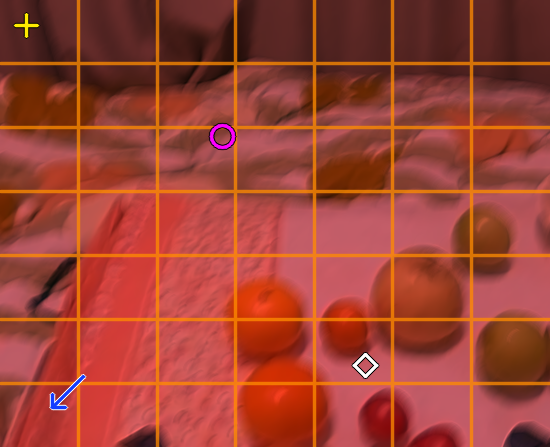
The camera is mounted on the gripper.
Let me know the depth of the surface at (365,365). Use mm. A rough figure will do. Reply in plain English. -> The distance between the lens and the surface at (365,365) is 368 mm.
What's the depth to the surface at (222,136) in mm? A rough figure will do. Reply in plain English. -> The range from the camera to the surface at (222,136) is 1107 mm.
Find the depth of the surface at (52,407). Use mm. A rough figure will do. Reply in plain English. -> The surface at (52,407) is at a depth of 333 mm.
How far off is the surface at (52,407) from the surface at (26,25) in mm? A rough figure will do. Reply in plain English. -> distance from the surface at (26,25) to the surface at (52,407) is roughly 1459 mm
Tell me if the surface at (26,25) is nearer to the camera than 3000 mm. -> yep
